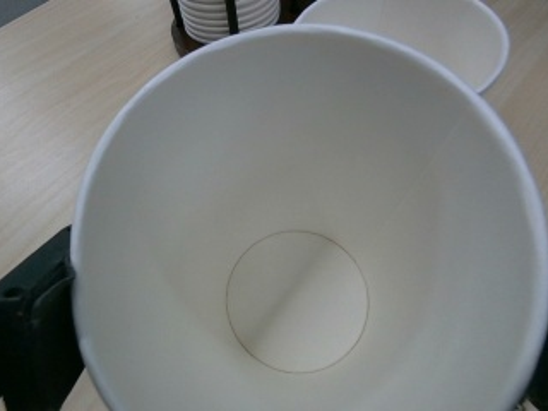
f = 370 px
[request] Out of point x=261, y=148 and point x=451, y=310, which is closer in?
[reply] Point x=451, y=310 is nearer the lens.
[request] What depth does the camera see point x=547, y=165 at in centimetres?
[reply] Roughly 20.4 cm.
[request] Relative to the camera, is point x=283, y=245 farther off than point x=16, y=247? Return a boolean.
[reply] false
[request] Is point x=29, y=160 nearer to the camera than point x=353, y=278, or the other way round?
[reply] Point x=353, y=278.
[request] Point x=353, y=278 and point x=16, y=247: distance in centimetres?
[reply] About 18.2 cm, straight-line.
